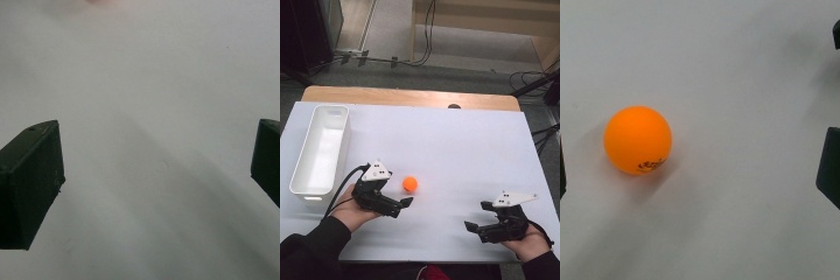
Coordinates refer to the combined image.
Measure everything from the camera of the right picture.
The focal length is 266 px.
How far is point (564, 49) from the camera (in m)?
0.225
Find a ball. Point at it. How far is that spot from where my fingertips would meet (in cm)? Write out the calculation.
Where the fingertips would meet: at (686, 138), depth ≈ 11.2 cm
Ball: at (638, 138), depth ≈ 14.3 cm
Forward = object depth - fingertip depth = 14.3 - 11.2 = 3.1 cm
Right of the fingertips ≈ -2.3 cm
Down from the fingertips ≈ 0.1 cm
Straight-line distance = √(forward² + right² + down²) = √(3.1² + (-2.3)² + 0.1²) = 3.9 cm
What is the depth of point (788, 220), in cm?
16.6
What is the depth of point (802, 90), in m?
0.241
